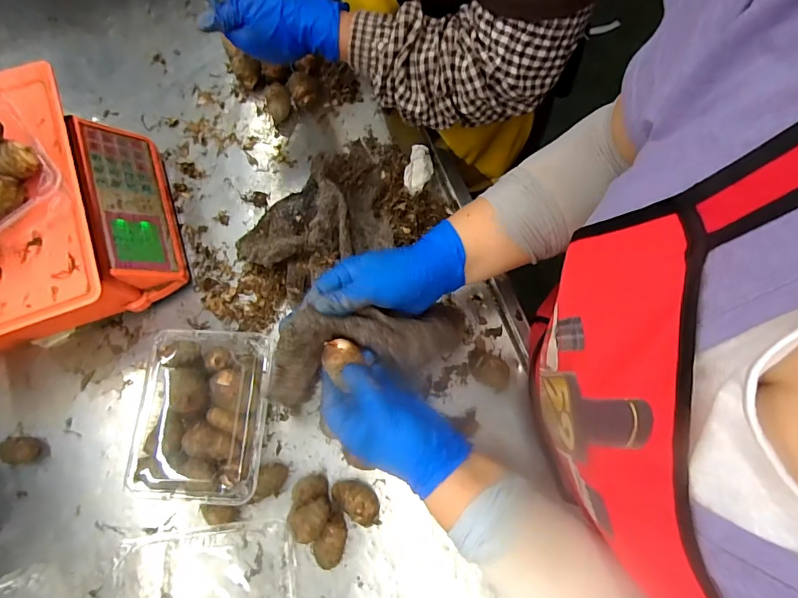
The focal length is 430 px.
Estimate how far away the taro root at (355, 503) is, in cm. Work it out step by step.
Edges: (334, 483), (377, 522)
True size ≈ 6.3 cm
Apparent size = √((377 − 334)² + (522 − 483)²) = 58 px
Distance = focal length × true size ÷ apparent size = 430 × 6.3 ÷ 58 = 46.7 cm
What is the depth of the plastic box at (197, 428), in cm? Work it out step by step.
Edges: (210, 330), (190, 500)
True size ≈ 18.8 cm
Apparent size = √((210 − 190)² + (500 − 330)²) = 171 px
Distance = focal length × true size ÷ apparent size = 430 × 18.8 ÷ 171 = 47.3 cm
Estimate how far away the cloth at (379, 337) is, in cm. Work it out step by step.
Edges: (275, 348), (460, 345)
True size ≈ 16.9 cm
Apparent size = √((460 − 275)² + (348 − 345)²) = 185 px
Distance = focal length × true size ÷ apparent size = 430 × 16.9 ÷ 185 = 39.3 cm
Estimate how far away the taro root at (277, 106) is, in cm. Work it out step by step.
Edges: (275, 82), (281, 123)
True size ≈ 5.8 cm
Apparent size = √((281 − 275)² + (123 − 82)²) = 41 px
Distance = focal length × true size ÷ apparent size = 430 × 5.8 ÷ 41 = 60.8 cm
